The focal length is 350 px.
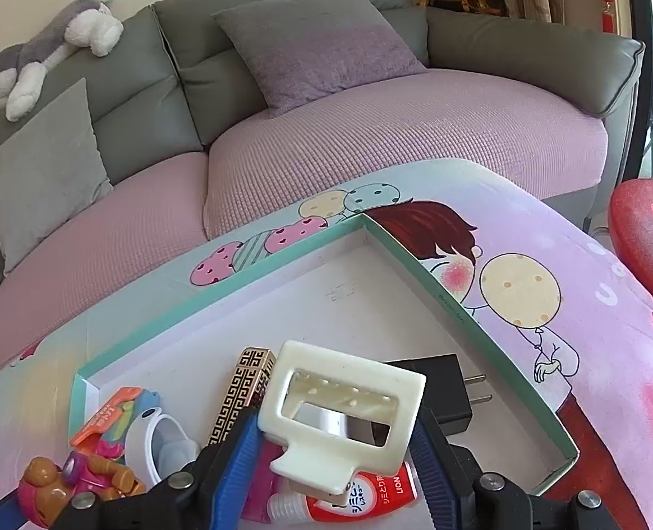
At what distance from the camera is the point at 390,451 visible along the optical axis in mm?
91

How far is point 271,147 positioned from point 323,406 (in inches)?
20.27

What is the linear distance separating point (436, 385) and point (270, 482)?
10.3cm

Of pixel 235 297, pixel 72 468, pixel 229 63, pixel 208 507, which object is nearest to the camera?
pixel 208 507

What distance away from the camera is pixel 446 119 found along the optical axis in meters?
0.498

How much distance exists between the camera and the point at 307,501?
136mm

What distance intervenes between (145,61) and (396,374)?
1086 mm

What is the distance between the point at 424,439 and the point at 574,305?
17.6 cm

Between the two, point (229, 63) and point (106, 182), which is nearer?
point (106, 182)

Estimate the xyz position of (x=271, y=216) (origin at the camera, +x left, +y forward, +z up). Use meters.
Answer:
(0.061, 0.380, 0.055)

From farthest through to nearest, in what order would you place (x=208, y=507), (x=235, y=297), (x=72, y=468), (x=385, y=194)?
(x=385, y=194) → (x=235, y=297) → (x=72, y=468) → (x=208, y=507)

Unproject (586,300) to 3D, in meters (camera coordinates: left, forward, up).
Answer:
(-0.180, 0.190, -0.016)

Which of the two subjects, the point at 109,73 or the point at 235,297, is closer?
the point at 235,297

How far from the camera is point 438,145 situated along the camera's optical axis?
0.464 meters

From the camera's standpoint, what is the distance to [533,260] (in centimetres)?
22.8

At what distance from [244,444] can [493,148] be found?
0.530 meters

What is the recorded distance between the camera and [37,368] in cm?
30.5

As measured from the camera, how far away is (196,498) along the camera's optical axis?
0.206 feet

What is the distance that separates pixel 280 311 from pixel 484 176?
26.4cm

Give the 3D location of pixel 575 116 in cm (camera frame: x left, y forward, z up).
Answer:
(-48.6, 51.3, 32.6)

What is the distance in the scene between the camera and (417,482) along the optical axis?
0.466 ft

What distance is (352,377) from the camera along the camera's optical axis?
4.13 inches

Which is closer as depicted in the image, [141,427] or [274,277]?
[141,427]
